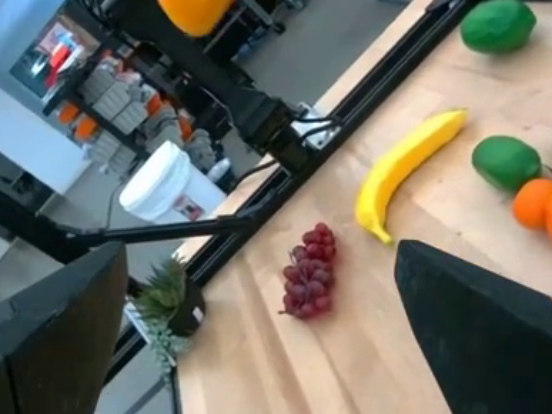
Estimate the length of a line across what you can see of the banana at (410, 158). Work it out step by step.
True span ≈ 16.9 cm
Endpoints: (367, 229), (437, 114)
Apparent span = sqrt((437 - 367)^2 + (229 - 114)^2) = 135 px
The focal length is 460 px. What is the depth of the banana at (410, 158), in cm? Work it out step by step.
Distance = focal length * true span / apparent span = 460 * 16.9 / 135 = 57.6 cm
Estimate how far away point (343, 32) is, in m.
3.255
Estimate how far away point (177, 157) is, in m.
2.455
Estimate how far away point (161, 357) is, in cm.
71.8
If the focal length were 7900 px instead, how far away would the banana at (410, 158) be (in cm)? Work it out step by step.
Distance = focal length * true span / apparent span = 7900 * 16.9 / 135 = 989.0 cm
